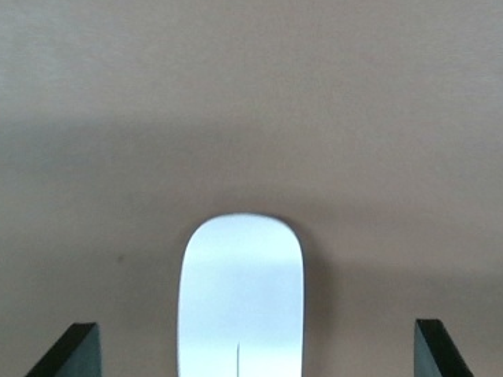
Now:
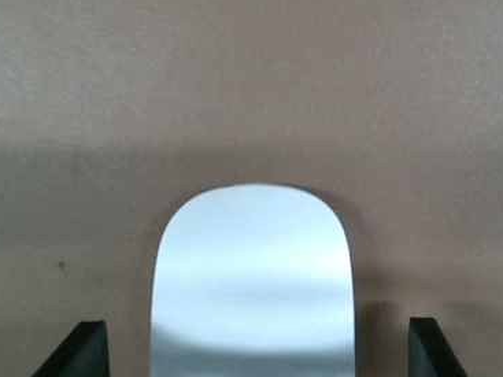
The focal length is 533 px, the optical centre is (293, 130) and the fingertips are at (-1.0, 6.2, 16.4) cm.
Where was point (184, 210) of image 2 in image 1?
[200, 231]
